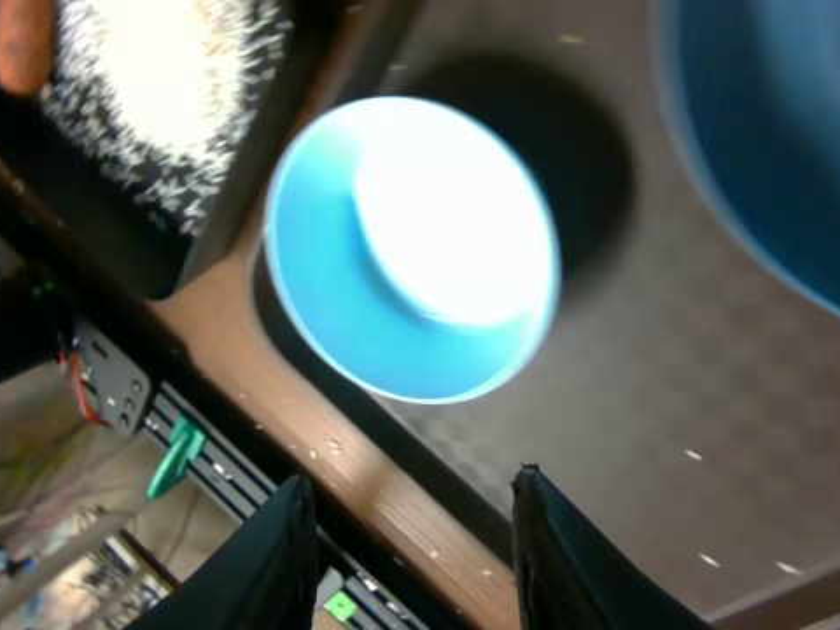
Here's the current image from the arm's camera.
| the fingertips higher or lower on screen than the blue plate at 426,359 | lower |
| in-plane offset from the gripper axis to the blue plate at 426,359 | 10 millimetres right, then 54 millimetres down |
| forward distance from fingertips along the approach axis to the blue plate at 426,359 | 151 millimetres |
